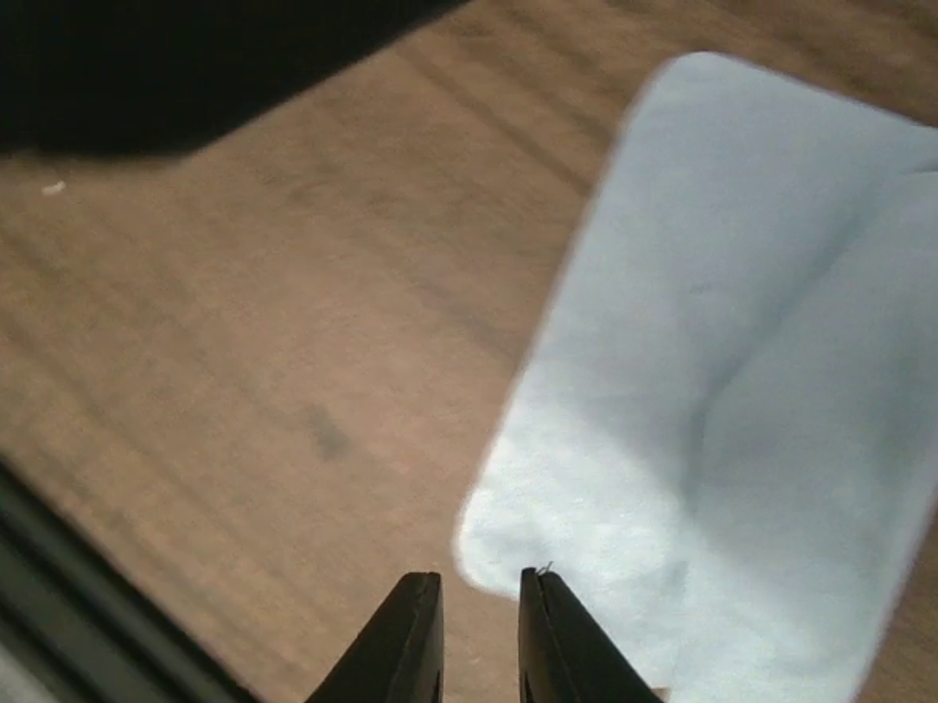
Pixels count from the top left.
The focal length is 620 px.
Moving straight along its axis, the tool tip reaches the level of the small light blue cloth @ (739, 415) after 5 centimetres.
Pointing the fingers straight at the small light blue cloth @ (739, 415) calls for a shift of 6 centimetres to the right and 1 centimetre up.
